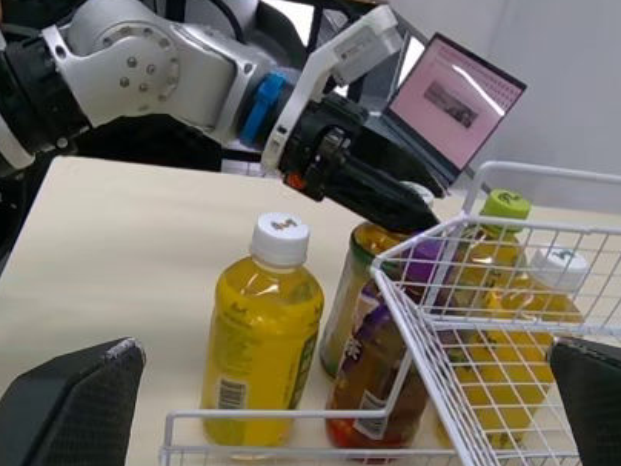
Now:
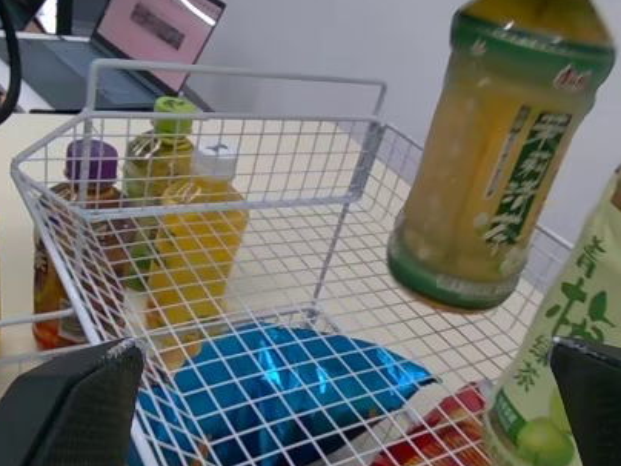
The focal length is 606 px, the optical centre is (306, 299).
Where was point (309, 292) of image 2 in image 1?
out of view
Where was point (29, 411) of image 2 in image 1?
on the gripper
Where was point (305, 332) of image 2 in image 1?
out of view
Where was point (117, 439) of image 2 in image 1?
on the gripper
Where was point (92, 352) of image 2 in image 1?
on the gripper
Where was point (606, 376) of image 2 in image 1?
on the gripper
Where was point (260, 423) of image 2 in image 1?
out of view
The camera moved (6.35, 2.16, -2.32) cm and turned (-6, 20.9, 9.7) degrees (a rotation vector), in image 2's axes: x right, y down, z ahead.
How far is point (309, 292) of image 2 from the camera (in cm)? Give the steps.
Same point in image 1: out of view, so can't triangulate
Depth ≈ 52.1 cm
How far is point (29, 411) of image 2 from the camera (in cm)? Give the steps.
Same point in image 1: it moves with the camera, so can't triangulate
Depth ≈ 6.9 cm
